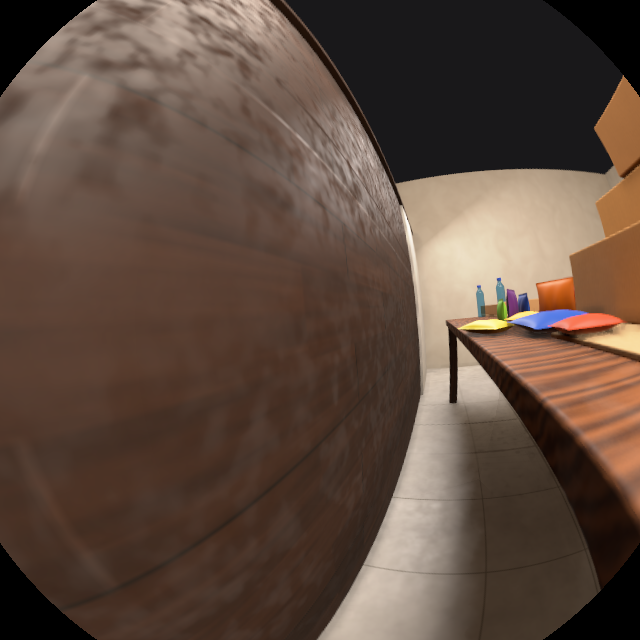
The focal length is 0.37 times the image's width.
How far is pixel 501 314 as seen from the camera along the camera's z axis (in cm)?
68.4

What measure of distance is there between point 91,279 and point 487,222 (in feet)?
12.537

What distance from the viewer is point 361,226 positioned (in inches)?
24.47

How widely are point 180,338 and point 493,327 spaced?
2.351ft

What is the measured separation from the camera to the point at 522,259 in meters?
2.372

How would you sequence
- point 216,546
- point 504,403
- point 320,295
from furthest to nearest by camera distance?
1. point 504,403
2. point 320,295
3. point 216,546

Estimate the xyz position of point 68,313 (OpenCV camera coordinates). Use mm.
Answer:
(-143, -4, 78)

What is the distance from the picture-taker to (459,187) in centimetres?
271.8

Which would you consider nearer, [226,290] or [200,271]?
[200,271]

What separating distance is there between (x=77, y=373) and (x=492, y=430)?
1809 mm

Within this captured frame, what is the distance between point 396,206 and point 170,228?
200.3cm

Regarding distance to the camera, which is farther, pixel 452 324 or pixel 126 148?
pixel 452 324

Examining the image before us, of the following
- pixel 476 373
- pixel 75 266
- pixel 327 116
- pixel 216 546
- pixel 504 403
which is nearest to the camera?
pixel 75 266

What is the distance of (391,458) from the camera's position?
2.550ft

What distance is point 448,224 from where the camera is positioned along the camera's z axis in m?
2.868

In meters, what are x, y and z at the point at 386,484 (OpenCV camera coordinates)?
(0.249, 0.617, 0.707)

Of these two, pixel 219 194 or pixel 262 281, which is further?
pixel 262 281

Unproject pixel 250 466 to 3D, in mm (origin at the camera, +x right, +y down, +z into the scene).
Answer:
(-68, 144, 193)

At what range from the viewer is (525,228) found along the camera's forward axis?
229.3 cm

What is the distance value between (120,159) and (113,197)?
1.32 inches

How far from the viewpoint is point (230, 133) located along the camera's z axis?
19.5 cm

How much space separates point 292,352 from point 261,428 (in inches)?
3.88

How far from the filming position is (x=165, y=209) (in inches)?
5.49
